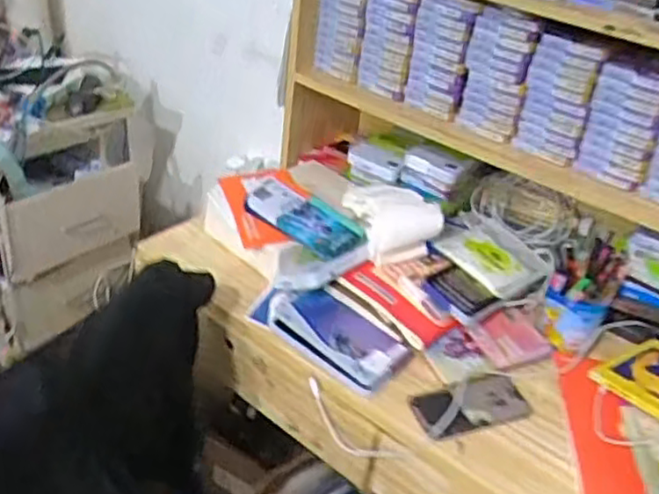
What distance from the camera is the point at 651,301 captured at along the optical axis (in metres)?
1.013

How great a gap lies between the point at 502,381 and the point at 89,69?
1144 millimetres

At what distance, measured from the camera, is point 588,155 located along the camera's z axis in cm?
103.4

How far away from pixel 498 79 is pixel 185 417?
0.697 m

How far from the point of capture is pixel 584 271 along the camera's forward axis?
3.262ft

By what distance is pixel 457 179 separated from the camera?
1197 millimetres

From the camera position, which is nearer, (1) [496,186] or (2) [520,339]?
(2) [520,339]

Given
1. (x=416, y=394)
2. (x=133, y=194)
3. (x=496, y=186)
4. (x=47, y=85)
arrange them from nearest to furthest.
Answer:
(x=416, y=394) → (x=496, y=186) → (x=47, y=85) → (x=133, y=194)

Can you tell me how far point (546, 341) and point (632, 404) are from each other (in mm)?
149

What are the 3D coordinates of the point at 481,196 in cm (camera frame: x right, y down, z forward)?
(27.2, -9.0, 124.8)

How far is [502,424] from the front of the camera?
3.034ft

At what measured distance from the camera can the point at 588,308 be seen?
101.3 cm

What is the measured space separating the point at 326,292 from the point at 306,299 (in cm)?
3.2

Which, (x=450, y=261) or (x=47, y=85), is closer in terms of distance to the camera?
(x=450, y=261)

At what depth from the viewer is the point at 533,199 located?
1.290 metres

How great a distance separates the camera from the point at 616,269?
1.000 metres

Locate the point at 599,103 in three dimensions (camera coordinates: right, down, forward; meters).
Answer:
(0.390, -0.207, 1.008)

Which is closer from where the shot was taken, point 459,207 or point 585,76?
point 585,76

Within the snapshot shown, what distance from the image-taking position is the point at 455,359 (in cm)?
98.8

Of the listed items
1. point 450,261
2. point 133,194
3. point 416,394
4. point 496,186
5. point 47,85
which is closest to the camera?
point 416,394

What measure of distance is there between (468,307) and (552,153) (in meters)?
0.269

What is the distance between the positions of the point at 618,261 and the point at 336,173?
1.599ft

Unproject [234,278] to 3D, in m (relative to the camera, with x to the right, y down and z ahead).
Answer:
(-0.148, 0.048, 1.086)
